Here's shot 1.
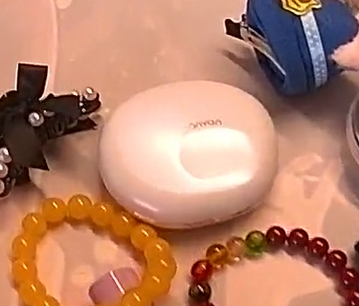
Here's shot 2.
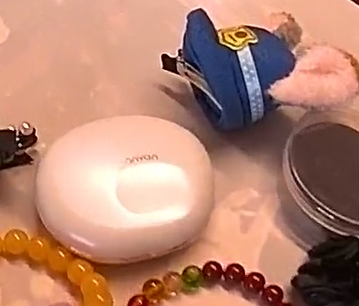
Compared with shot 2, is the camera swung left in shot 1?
yes
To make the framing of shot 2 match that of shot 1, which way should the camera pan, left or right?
left
